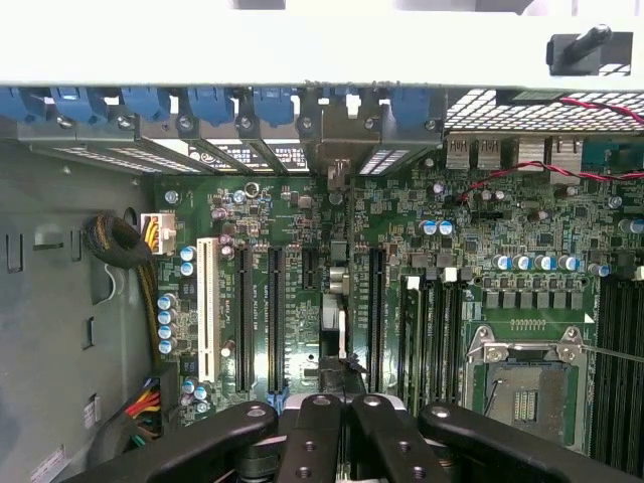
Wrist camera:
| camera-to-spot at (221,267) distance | 24 centimeters. |
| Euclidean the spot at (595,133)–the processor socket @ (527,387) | 15 centimeters. |
